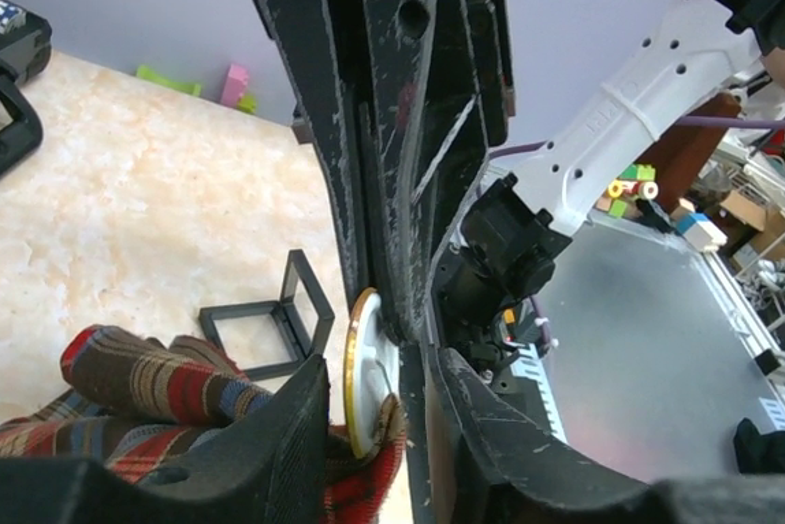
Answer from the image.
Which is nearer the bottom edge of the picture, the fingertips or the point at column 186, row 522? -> The point at column 186, row 522
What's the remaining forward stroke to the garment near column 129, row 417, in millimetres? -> 24 millimetres
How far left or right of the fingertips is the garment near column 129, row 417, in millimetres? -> Left by 96 millimetres
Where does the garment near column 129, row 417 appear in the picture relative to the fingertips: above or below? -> Below
